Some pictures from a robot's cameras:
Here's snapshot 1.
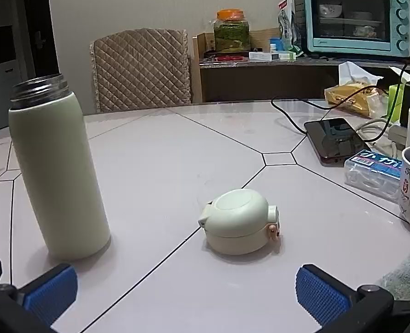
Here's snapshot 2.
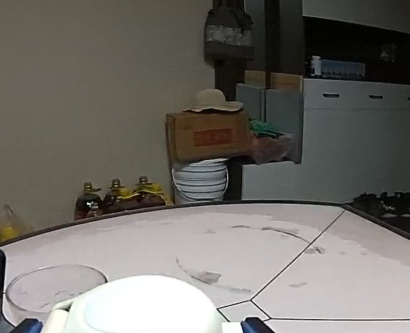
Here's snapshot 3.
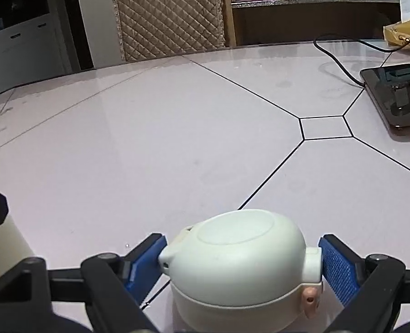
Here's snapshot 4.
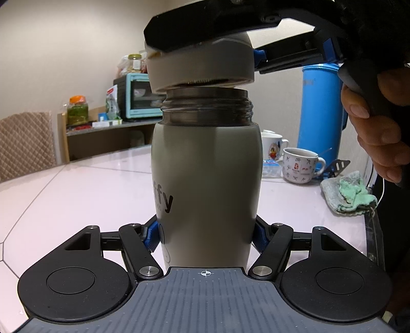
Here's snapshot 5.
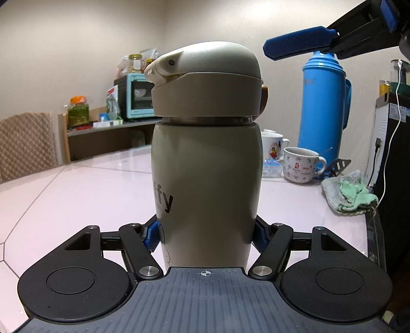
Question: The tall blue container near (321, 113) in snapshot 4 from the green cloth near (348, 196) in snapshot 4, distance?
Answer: 214mm.

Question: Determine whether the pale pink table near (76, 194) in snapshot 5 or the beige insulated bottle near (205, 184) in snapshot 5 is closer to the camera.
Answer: The beige insulated bottle.

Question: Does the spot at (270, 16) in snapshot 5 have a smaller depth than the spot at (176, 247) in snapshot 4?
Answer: No.

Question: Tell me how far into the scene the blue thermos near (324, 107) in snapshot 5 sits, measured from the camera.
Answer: 382mm.

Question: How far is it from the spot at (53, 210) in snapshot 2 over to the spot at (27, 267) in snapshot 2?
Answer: 1910mm.

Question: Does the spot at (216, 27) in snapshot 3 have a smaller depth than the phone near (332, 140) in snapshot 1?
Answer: No.

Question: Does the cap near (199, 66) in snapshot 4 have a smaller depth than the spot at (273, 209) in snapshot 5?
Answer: Yes.

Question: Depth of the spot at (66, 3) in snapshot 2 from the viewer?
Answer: 2228mm.

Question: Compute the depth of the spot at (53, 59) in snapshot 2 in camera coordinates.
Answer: 2257mm.

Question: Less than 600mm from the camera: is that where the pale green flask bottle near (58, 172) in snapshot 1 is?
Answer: Yes.

